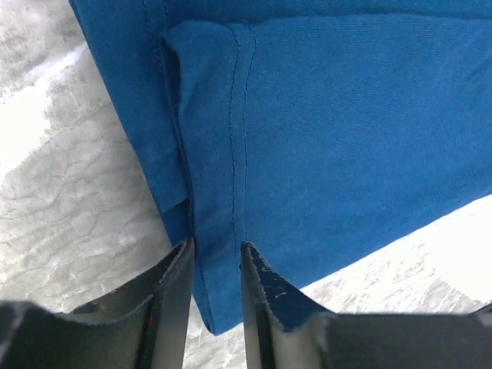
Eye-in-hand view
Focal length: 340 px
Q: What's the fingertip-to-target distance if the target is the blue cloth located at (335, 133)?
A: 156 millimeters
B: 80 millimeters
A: B
